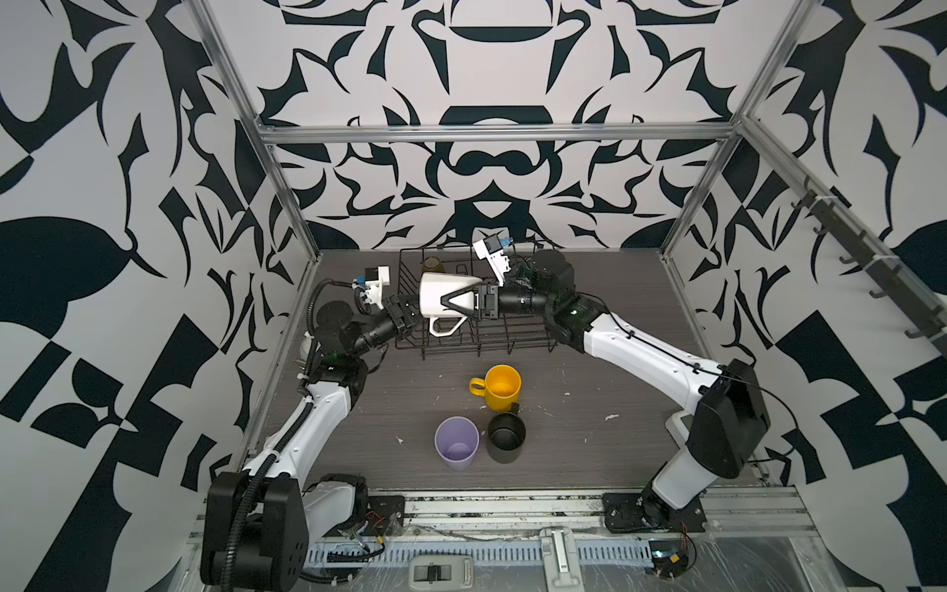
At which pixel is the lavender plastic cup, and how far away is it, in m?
(457, 438), 0.735 m
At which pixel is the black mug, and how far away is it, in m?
(506, 432), 0.854 m
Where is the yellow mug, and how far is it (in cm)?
(500, 386), 91.8 cm
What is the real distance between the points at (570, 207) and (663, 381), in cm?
76.3
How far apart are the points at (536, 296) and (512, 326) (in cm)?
38.6
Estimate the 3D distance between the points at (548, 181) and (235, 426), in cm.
103.2
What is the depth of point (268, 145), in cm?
96.4
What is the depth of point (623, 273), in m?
1.238
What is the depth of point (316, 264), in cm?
123.9
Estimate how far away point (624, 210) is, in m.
1.155
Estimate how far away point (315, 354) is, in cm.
62.5
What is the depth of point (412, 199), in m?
1.130
